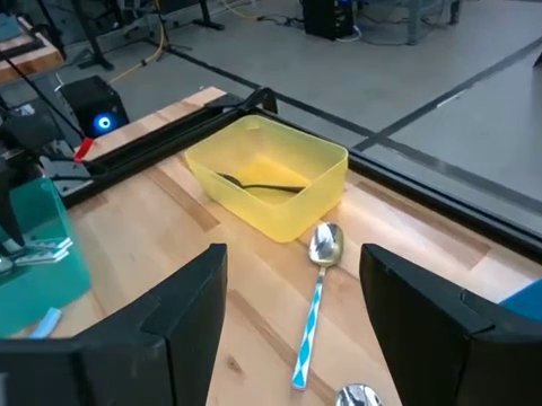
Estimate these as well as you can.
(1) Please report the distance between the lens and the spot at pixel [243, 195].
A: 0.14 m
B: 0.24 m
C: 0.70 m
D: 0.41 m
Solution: D
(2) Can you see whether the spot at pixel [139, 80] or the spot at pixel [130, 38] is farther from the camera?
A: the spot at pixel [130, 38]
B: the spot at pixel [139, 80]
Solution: A
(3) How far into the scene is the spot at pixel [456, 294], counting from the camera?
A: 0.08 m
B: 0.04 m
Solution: A
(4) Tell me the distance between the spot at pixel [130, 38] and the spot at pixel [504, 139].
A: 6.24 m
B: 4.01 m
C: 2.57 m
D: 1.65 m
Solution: B
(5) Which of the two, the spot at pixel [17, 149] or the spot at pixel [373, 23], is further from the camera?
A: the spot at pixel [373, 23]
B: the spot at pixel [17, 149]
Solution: A
